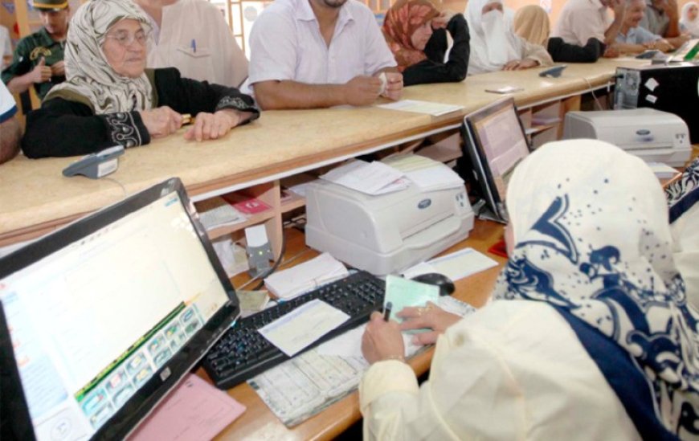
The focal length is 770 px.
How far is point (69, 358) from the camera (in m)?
1.22
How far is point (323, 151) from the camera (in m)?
1.82
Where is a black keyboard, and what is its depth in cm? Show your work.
Pixel: (263, 353)
Edges: (206, 369), (382, 281)
Span in the image = sqrt((382 - 206)**2 + (369 - 281)**2) = 197 px
Actual span ~ 41.0 cm
Depth = focal length * actual span / span in the image = 770 * 41.0 / 197 = 160.3 cm
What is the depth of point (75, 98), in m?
1.81
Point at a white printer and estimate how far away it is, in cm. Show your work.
Pixel: (386, 225)
Edges: (307, 225), (472, 225)
Span in the image = 472 - 307 = 165 px
Actual span ~ 40.9 cm
Depth = focal length * actual span / span in the image = 770 * 40.9 / 165 = 190.9 cm
